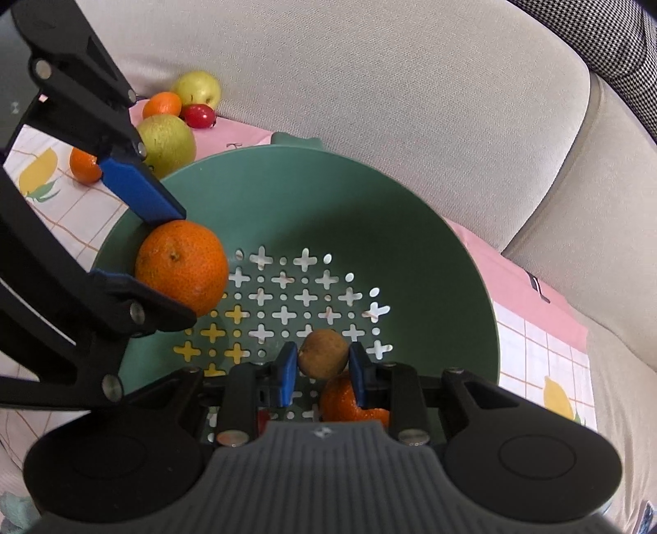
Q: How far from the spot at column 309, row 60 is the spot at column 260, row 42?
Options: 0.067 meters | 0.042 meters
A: 0.067 meters
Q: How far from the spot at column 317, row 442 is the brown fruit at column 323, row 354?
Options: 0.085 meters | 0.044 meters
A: 0.085 meters
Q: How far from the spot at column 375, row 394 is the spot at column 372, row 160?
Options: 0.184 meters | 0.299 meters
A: 0.299 meters
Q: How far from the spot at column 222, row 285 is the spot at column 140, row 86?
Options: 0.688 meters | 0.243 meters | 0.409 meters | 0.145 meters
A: 0.409 meters
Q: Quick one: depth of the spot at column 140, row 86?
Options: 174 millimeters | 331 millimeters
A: 331 millimeters
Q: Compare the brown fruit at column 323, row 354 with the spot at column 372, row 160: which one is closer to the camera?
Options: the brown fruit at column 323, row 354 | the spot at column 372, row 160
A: the brown fruit at column 323, row 354
